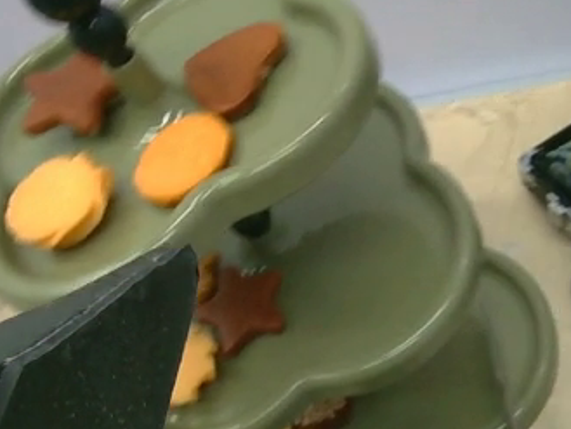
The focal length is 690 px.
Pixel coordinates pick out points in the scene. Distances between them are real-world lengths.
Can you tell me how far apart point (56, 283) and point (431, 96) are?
1.521ft

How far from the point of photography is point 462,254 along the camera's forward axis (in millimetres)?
322

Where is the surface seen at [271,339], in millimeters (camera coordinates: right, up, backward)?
(-6, -62, -351)

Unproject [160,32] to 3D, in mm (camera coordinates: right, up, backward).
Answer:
(-61, 90, -345)

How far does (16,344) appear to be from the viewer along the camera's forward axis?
0.097 metres

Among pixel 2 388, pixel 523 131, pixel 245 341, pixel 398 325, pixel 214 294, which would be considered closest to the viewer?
pixel 2 388

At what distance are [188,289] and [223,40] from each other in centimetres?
18.0

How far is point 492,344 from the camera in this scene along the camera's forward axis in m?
0.438

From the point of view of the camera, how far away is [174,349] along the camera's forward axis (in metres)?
0.144

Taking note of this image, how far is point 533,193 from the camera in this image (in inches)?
19.89

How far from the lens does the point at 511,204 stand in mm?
520

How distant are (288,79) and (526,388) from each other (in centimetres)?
25.0

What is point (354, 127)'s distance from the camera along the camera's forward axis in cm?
25.5

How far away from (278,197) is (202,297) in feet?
0.464

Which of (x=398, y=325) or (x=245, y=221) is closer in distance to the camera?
(x=398, y=325)

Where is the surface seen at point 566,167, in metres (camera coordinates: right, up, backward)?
(0.201, 0.033, -0.466)

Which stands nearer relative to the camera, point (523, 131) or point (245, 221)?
point (245, 221)

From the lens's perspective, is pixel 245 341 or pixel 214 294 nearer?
pixel 245 341

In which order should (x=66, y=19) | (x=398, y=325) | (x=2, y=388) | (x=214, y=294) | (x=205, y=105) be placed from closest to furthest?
(x=2, y=388) → (x=66, y=19) → (x=205, y=105) → (x=398, y=325) → (x=214, y=294)

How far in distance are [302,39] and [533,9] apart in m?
0.356

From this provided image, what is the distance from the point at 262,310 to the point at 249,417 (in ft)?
0.183

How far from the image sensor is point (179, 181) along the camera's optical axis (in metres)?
0.269

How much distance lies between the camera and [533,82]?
601 mm
